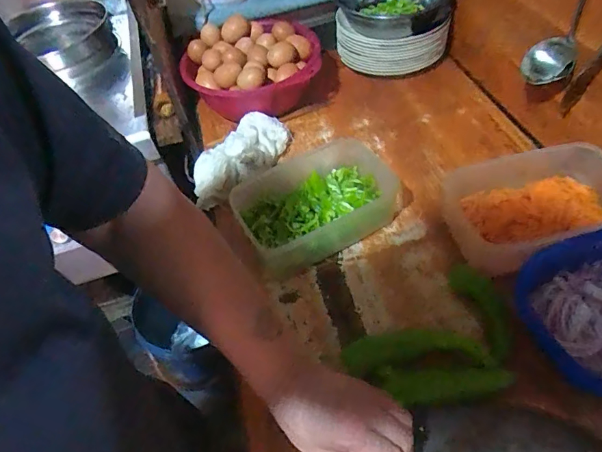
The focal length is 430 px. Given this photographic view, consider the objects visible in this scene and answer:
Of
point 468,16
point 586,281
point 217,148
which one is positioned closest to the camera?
point 586,281

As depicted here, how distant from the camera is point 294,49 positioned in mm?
771

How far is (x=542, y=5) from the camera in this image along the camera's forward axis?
0.696m

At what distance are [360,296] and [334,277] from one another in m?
0.046

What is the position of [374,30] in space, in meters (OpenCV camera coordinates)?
(0.135, -0.358, 0.788)

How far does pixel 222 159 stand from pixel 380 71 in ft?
1.179

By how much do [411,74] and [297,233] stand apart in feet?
1.517

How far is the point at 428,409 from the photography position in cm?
43.5

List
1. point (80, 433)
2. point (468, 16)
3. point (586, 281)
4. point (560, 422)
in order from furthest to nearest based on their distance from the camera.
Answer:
point (468, 16)
point (586, 281)
point (560, 422)
point (80, 433)

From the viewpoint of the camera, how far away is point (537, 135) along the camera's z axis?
673 mm

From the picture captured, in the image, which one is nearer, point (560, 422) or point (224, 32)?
point (560, 422)

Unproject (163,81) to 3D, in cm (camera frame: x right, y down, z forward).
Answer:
(-28.2, -29.5, 88.1)

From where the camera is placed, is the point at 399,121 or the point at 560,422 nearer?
the point at 560,422

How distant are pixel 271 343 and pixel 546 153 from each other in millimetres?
478

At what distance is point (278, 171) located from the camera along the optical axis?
2.268ft

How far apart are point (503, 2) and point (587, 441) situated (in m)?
0.684

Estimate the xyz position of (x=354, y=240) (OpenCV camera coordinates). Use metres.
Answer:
(0.078, 0.021, 0.619)

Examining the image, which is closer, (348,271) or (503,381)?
(503,381)

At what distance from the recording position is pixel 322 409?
14.30 inches

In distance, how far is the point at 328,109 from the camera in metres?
0.822

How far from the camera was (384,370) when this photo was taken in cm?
46.5

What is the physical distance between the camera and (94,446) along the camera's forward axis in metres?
0.231

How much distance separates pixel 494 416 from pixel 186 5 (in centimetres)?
89.6
